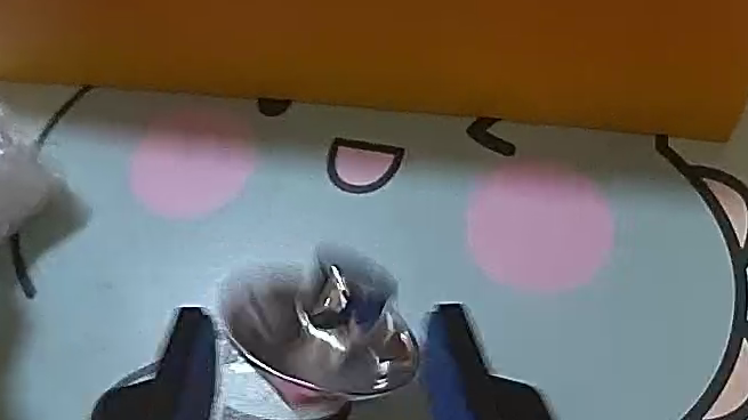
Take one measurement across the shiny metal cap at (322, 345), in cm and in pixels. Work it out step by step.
True span ≈ 2.3 cm
Endpoints: (302, 271), (338, 399)
Span in the image = √((338 − 302)² + (399 − 271)²) = 133 px
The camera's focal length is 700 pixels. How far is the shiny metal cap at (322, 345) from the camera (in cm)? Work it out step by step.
Depth = focal length × true span ÷ span in the image = 700 × 2.3 ÷ 133 = 12.1 cm
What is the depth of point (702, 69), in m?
0.142
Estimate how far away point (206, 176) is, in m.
0.187
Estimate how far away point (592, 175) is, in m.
0.165
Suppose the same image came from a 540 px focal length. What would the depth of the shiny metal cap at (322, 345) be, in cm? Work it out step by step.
Depth = focal length × true span ÷ span in the image = 540 × 2.3 ÷ 133 = 9.3 cm
